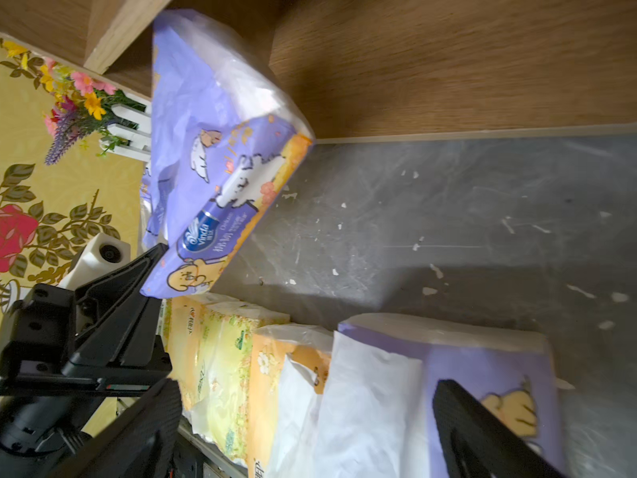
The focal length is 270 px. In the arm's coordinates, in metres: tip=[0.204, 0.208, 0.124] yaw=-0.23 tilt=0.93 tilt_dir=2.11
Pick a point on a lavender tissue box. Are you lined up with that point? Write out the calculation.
Lavender tissue box: pixel (217, 166)
Spot straight below the gripper: (374, 363)
Offset right in the picture ≈ -0.048 m
Offset up in the picture ≈ 0.089 m
Picture right, in the arm's axes = (cos(yaw), sin(yaw)) = (cos(-0.23), sin(-0.23)) = (0.974, -0.228)
Picture up, in the arm's axes = (-sin(yaw), cos(yaw)) = (0.228, 0.974)
Move = offset right * picture right + offset up * picture up = -0.048 * (0.974, -0.228) + 0.089 * (0.228, 0.974) = (-0.026, 0.098) m
New position = tip + move = (0.204, 0.208) + (-0.026, 0.098) = (0.178, 0.306) m
Distance to move = sqrt((-0.026)^2 + 0.098^2) = 0.101 m
Lined up (within 0.02 m)? 0.101 >= 0.02, so no
